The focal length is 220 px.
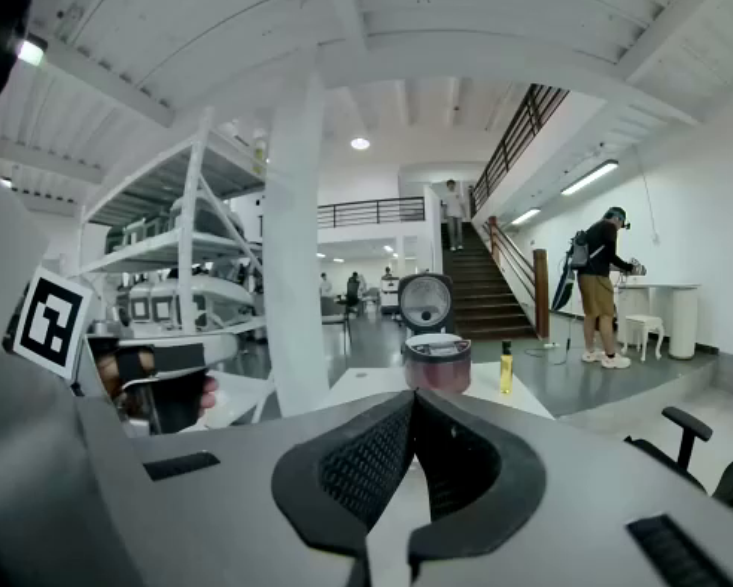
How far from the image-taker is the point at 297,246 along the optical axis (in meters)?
1.181

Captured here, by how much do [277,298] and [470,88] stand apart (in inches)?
230.16

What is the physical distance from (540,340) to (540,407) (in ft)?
8.486

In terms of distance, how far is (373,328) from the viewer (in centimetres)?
441.2

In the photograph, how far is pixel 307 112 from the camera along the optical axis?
1.139m

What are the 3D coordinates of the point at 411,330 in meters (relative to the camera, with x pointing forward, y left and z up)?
(1.012, -0.205, -0.170)

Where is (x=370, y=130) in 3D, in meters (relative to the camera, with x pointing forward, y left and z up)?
(5.632, 0.083, 4.687)

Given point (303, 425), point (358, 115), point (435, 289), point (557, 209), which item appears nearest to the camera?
point (303, 425)

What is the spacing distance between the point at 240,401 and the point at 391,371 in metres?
0.838

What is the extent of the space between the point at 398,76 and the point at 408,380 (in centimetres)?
184.1

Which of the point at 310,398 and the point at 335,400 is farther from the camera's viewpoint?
the point at 310,398

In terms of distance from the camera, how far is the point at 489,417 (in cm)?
7.1

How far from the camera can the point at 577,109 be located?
1.133 m

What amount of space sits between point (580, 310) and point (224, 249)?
484.4 cm

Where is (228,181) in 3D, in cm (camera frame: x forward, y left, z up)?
(123.8, 87.3, 66.5)

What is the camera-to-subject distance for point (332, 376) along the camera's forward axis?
2.432 metres

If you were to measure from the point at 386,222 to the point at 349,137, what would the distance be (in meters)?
2.856

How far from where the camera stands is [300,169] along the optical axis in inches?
45.35

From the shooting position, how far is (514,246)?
3.255 meters

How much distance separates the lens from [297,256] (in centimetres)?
118.6

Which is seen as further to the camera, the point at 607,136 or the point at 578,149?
the point at 578,149

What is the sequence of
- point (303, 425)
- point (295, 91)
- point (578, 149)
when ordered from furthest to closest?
point (578, 149)
point (295, 91)
point (303, 425)
